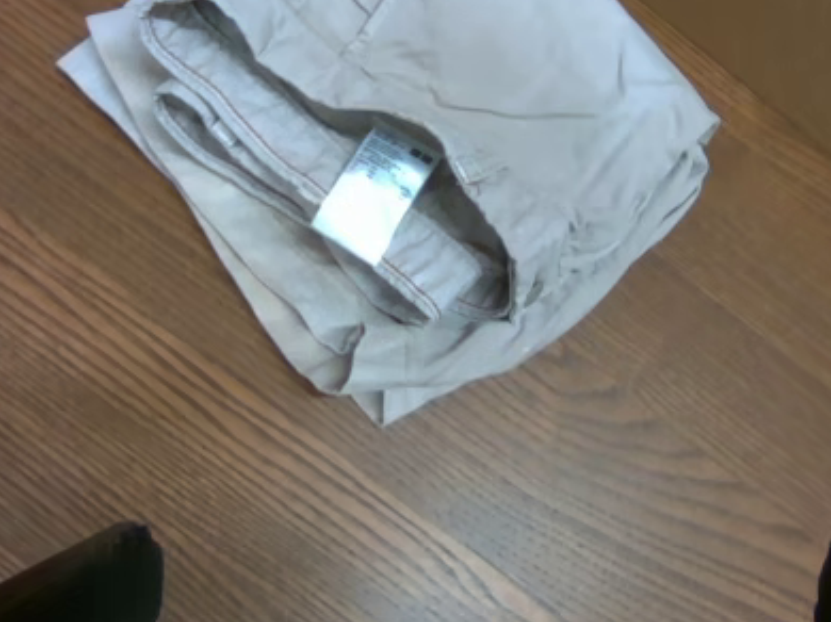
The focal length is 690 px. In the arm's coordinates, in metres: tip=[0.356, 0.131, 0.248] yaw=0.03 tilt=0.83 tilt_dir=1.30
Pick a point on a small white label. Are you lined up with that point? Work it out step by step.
Small white label: at (371, 194)
Going straight down, the gripper lands at: (324, 553)
Gap right in the picture ≈ 0.005 m
Gap up in the picture ≈ 0.164 m
Picture right, in the arm's axes = (cos(yaw), sin(yaw)) = (cos(0.03), sin(0.03)) = (1.000, 0.030)
Picture up, in the arm's axes = (-sin(yaw), cos(yaw)) = (-0.030, 1.000)
Move = gap right * picture right + gap up * picture up = 0.005 * (1.000, 0.030) + 0.164 * (-0.030, 1.000) = (0.000, 0.164) m
New position = tip + move = (0.356, 0.131) + (0.000, 0.164) = (0.356, 0.295) m
Length of the move = sqrt(0.000^2 + 0.164^2) = 0.164 m
Lined up (within 0.02 m)? 0.164 >= 0.02, so no
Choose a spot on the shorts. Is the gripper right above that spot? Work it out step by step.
Shorts: at (493, 86)
Going straight down, the gripper lands at: (324, 553)
Gap right in the picture ≈ 0.064 m
Gap up in the picture ≈ 0.237 m
Picture right, in the arm's axes = (cos(yaw), sin(yaw)) = (cos(0.03), sin(0.03)) = (1.000, 0.030)
Picture up, in the arm's axes = (-sin(yaw), cos(yaw)) = (-0.030, 1.000)
Move = gap right * picture right + gap up * picture up = 0.064 * (1.000, 0.030) + 0.237 * (-0.030, 1.000) = (0.057, 0.239) m
New position = tip + move = (0.356, 0.131) + (0.057, 0.239) = (0.413, 0.370) m
Length of the move = sqrt(0.057^2 + 0.239^2) = 0.246 m
Lined up (within 0.02 m)? 0.246 >= 0.02, so no
